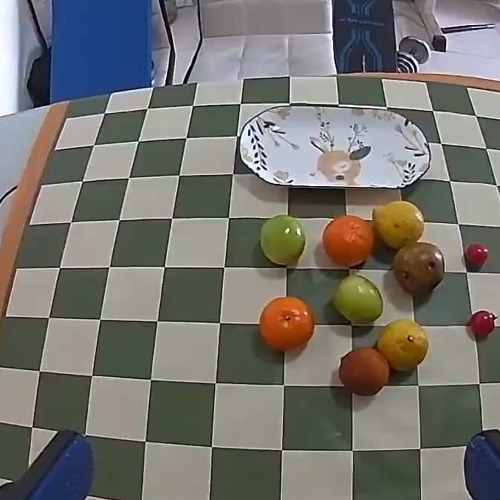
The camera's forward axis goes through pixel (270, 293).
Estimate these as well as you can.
Q: Estimate the offset from the camera to the lemon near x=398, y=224 in centimetres, expressed along x right, y down, z forward.
A: [14.9, -9.2, 53.8]
